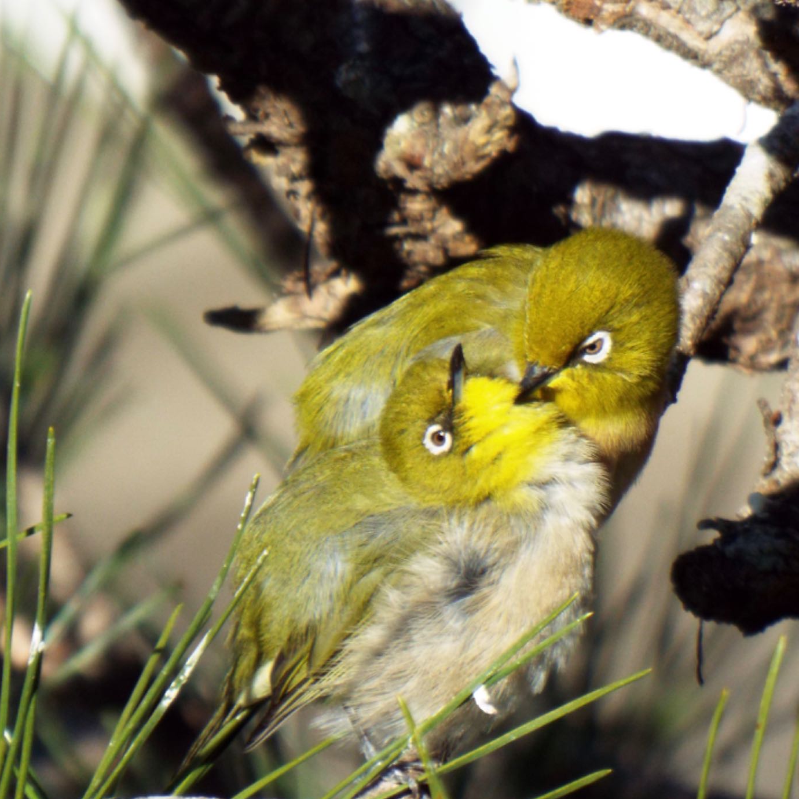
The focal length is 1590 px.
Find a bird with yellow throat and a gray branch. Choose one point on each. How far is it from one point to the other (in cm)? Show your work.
Bird with yellow throat: at (416, 563), depth ≈ 30.0 cm
Gray branch: at (762, 191), depth ≈ 26.2 cm
Gap in the image plane ≈ 8.7 cm
Depth gap = 30.0 - 26.2 = 3.8 cm
Total distance = √(gap in the image plane² + depth gap²) = √(8.7² + 3.8²) = 9.5 cm
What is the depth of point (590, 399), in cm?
30.5
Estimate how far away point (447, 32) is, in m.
0.297
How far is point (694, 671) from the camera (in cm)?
35.5
